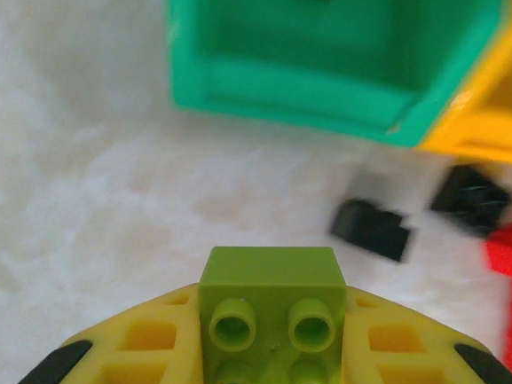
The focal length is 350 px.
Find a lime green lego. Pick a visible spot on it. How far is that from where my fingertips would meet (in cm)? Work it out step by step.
Where the fingertips would meet: at (271, 305), depth: about 9.4 cm
Lime green lego: at (272, 301), depth: about 7.4 cm
Forward = object depth - fingertip depth = 7.4 - 9.4 = -2.0 cm
Right of the fingertips: about 0.0 cm
Down from the fingertips: about -0.8 cm
Straight-line distance = sqrt(forward^2 + right^2 + down^2) = sqrt((-2.0)^2 + 0.0^2 + (-0.8)^2) = 2.2 cm
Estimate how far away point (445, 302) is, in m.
0.207
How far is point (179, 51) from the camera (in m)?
0.137
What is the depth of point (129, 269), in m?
0.184
